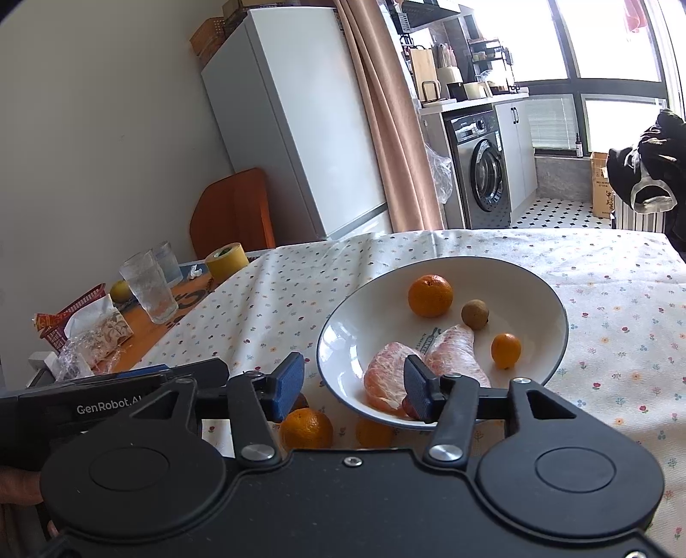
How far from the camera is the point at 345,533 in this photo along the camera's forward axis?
0.037 m

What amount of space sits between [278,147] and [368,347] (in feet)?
2.969

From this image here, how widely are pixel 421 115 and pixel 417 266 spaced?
1356 millimetres

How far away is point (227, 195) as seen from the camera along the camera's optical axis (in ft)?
3.872

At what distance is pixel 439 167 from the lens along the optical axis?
1359 mm

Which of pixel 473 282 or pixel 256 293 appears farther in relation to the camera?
pixel 256 293

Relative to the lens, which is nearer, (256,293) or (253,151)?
(256,293)

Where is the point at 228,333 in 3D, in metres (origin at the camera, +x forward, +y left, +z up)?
(0.394, 0.162, -0.065)

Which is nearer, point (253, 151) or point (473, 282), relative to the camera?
point (473, 282)

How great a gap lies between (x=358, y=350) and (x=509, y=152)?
210.9 cm

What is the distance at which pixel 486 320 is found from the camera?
26.2cm

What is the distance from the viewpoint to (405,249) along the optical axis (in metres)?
0.462

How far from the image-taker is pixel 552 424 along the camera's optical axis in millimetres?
58

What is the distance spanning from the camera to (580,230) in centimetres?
36.3

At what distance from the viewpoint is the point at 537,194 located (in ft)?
7.440

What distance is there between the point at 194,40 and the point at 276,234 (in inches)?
38.82

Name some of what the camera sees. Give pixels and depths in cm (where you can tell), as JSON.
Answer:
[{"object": "dark red fruit", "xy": [409, 407]}, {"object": "bowl", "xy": [553, 309], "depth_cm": 21.5}, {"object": "small kumquat", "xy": [506, 350], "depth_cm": 21.3}]

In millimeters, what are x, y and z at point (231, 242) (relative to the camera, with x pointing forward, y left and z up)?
(1179, 472, 161)
